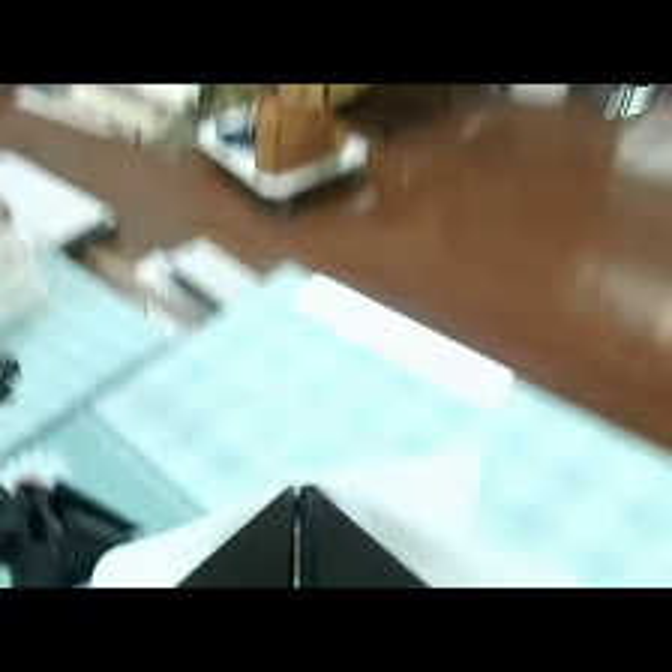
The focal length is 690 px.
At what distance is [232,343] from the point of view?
3.075 ft

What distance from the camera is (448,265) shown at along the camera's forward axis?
3.274ft

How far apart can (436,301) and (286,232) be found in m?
0.308

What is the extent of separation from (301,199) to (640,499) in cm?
73.7

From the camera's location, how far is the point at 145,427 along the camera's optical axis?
869 mm

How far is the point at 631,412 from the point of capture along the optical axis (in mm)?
769

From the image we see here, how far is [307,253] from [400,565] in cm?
96.8

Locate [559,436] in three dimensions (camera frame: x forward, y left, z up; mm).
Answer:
(757, -295, -69)

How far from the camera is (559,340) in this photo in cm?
85.7

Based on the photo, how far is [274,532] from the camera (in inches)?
6.24

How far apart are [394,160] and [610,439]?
26.51 inches

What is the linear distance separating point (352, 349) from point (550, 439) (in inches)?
10.43

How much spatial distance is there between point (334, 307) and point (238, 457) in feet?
0.881

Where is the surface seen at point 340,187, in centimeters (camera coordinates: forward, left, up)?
(119.4, -8.5, 32.4)

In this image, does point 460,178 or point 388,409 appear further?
point 460,178

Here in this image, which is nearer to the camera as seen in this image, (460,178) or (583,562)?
(583,562)

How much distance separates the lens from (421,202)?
1.120 meters

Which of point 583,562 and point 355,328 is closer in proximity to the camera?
point 583,562

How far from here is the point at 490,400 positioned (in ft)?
2.620

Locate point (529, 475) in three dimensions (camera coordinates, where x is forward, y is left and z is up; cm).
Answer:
(73.2, -25.3, -10.8)

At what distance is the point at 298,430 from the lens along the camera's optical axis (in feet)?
2.677
